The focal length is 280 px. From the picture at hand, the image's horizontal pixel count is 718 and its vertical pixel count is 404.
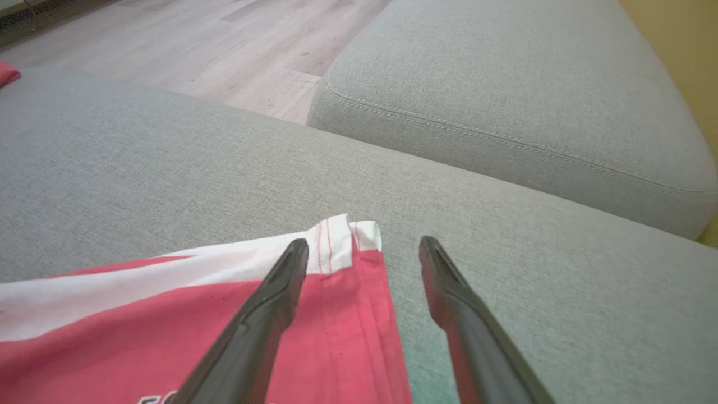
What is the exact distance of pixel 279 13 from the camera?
1.42 metres

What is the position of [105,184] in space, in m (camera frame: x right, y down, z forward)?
(-0.190, -0.030, 0.201)

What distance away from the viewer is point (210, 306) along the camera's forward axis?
0.430 ft

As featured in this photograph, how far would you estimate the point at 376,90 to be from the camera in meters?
0.36

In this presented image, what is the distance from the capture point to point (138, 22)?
136.3 centimetres

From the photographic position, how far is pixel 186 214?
0.608 ft

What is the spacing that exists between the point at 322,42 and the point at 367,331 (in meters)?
1.40

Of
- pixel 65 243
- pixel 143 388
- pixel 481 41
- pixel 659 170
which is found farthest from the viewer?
pixel 481 41

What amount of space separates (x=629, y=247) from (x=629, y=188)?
17.4cm

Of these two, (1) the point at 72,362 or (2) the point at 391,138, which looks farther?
(2) the point at 391,138

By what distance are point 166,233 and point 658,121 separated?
1.779 feet

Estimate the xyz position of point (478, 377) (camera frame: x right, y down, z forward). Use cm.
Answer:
(2.6, 3.4, 6.0)

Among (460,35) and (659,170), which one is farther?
(460,35)

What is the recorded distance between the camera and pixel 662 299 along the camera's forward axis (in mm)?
165

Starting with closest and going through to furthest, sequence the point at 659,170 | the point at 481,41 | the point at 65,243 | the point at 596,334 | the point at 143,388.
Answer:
1. the point at 143,388
2. the point at 596,334
3. the point at 65,243
4. the point at 659,170
5. the point at 481,41

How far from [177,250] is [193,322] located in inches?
2.38

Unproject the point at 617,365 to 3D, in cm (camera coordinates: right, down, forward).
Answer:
(13.6, 7.4, 13.9)

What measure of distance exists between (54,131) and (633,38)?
85.9cm

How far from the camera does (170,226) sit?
0.18 metres

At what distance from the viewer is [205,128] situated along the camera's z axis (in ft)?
0.83

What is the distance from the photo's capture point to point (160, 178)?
0.21 meters

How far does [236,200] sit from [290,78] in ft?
3.33

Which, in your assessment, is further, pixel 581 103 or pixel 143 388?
pixel 581 103
